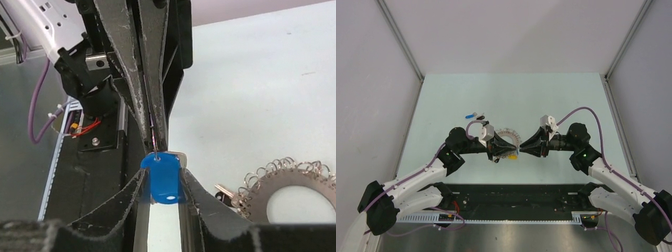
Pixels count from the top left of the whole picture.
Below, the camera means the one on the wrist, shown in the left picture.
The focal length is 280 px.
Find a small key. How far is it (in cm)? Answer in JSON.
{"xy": [163, 175], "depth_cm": 14.6}
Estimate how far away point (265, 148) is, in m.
0.434
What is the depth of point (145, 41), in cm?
14.8
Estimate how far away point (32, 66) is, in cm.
72.4
